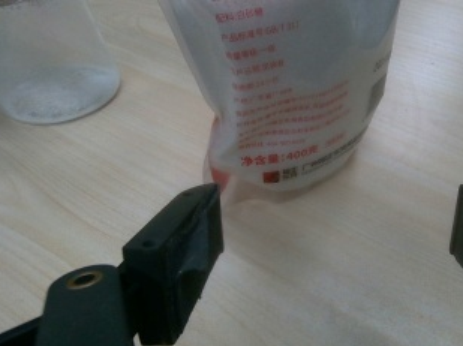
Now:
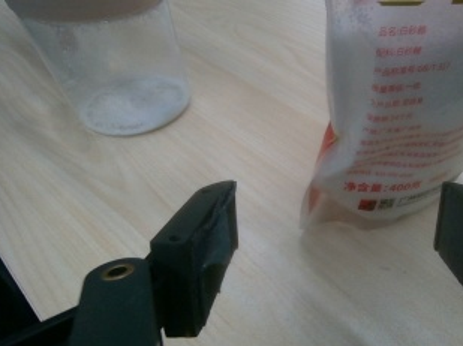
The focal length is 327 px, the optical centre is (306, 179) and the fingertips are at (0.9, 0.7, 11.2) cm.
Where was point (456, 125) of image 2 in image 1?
[330, 84]
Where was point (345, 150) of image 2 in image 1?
[227, 124]
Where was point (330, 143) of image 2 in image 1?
[215, 120]
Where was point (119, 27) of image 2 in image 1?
out of view
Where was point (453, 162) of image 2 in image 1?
[345, 122]
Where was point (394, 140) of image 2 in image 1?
[271, 106]
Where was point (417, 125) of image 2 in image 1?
[287, 88]
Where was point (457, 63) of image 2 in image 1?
[306, 21]
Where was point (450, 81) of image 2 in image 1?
[305, 40]
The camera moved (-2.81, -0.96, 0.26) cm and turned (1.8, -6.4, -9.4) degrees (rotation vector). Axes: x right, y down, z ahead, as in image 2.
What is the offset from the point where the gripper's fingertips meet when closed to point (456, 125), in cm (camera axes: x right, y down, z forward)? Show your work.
Match in image 1: (330, 84)
Lens distortion: small
Without the rotation = (330, 84) rotated by (-1.8, 6.4, 9.4) degrees = (381, 102)
Disparity in x = 381 − 456 = -75 px
Pixels from centre = 381 − 306 = 75 px
Depth = (focal length × move right − pixels from centre × move ahead) ÷ disparity = (327 × (-2.81) − 75 × 0.26) ÷ (-75) = (-918.87 − 19.5) ÷ (-75) = -938.37 ÷ (-75) = 12.5 cm
Right of the camera = (x − centre x) × depth ÷ focal length = (456 − 306) × 12.5 ÷ 327 = 5.7 cm
Down from the camera = (y − centre y) × depth ÷ focal length = (125 − 179) × 12.5 ÷ 327 = -2.1 cm
Offset = (right, down, depth) − fingertips = (5.7, -2.1, 12.5) − (0.9, 0.7, 11.2) = (4.8, -2.8, 1.3) cm
Would the fingertips close on that exact spot? no
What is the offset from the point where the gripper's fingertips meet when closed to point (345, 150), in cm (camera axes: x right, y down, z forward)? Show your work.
Match in image 1: (227, 124)
Lens distortion: small
Without the rotation = (227, 124) rotated by (-1.8, 6.4, 9.4) degrees = (274, 127)
Disparity in x = 274 − 345 = -71 px
Pixels from centre = 274 − 306 = -32 px
Depth = (focal length × move right − pixels from centre × move ahead) ÷ disparity = (327 × (-2.81) − (-32) × 0.26) ÷ (-71) = (-918.87 − (-8.32)) ÷ (-71) = -910.55 ÷ (-71) = 12.8 cm
Right of the camera = (x − centre x) × depth ÷ focal length = (345 − 306) × 12.8 ÷ 327 = 1.5 cm
Down from the camera = (y − centre y) × depth ÷ focal length = (150 − 179) × 12.8 ÷ 327 = -1.1 cm
Offset = (right, down, depth) − fingertips = (1.5, -1.1, 12.8) − (0.9, 0.7, 11.2) = (0.6, -1.8, 1.6) cm
Would the fingertips close on that exact spot? no
